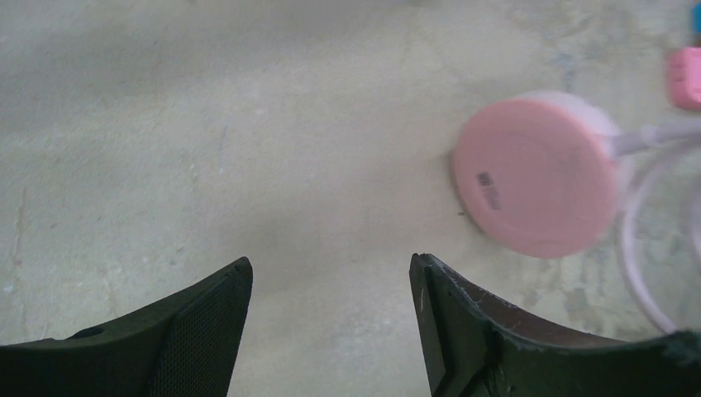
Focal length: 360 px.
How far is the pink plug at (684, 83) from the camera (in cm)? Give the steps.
Physical span ≈ 5.6 cm
Edges: (684, 48), (684, 108)
Span in the image = 108 - 48 = 60 px
Depth = focal length × physical span / span in the image = 360 × 5.6 / 60 = 33.6 cm
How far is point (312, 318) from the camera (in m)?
0.229
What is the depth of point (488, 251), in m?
0.269
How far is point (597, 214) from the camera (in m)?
0.182
